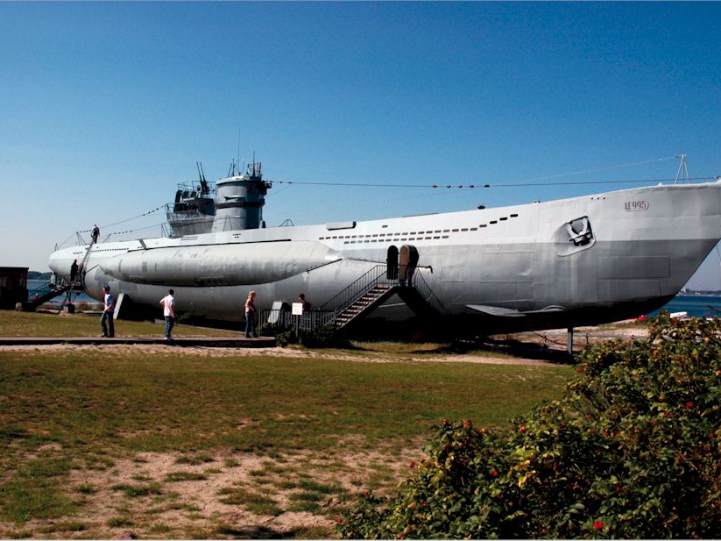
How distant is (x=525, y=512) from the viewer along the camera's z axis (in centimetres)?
451

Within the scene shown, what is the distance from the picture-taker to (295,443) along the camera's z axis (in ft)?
30.0

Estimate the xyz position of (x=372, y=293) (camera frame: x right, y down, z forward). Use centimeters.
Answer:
(49, 91, 2410)

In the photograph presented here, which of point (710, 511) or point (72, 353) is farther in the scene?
point (72, 353)

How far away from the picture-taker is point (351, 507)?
670 cm

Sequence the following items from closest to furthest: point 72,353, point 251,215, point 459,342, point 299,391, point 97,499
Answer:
point 97,499, point 299,391, point 72,353, point 459,342, point 251,215

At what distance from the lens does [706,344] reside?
6.26 meters

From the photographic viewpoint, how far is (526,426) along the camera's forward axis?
528 cm

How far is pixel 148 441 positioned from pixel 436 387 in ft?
24.5

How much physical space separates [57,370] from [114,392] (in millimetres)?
2439

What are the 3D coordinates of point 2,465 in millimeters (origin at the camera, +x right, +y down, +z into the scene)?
(-4280, 2325, 7298)

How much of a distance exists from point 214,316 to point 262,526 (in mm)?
27985

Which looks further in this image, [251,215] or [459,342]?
[251,215]

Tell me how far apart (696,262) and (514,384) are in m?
7.63

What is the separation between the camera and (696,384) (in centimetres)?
568

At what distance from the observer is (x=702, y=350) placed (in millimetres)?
6195

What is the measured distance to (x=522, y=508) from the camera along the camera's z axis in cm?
455

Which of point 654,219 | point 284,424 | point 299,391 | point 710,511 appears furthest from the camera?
point 654,219

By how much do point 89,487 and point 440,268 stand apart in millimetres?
17475

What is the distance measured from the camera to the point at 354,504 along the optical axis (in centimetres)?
681

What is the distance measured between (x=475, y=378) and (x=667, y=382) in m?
10.2

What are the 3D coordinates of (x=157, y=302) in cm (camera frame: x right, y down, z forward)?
(-1214, 189, 3637)
